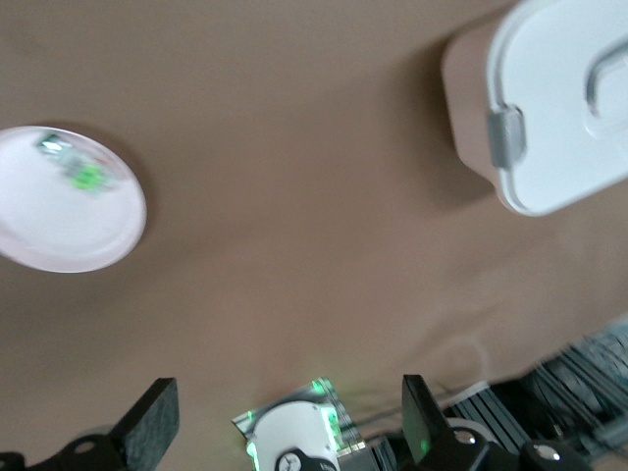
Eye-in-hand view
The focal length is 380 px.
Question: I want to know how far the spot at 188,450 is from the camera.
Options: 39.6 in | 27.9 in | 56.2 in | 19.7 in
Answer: 27.9 in

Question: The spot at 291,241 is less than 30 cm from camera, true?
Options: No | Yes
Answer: No

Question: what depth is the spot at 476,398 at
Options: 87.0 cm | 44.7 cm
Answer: 87.0 cm

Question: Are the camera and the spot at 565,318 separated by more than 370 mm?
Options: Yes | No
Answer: Yes

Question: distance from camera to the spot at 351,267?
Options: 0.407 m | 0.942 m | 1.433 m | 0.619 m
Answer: 0.619 m

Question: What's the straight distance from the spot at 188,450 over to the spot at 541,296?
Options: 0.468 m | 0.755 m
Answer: 0.755 m

